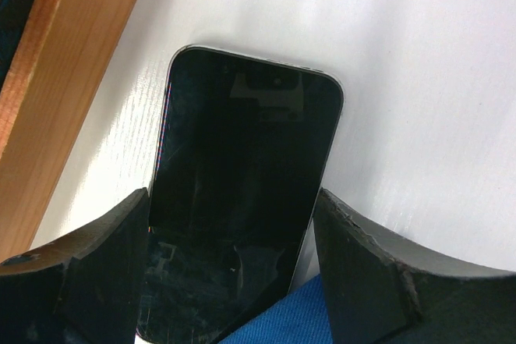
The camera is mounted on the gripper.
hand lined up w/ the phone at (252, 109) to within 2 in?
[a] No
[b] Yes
[b]
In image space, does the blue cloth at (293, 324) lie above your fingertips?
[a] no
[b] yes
[a]
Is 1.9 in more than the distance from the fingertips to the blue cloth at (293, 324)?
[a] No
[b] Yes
[a]
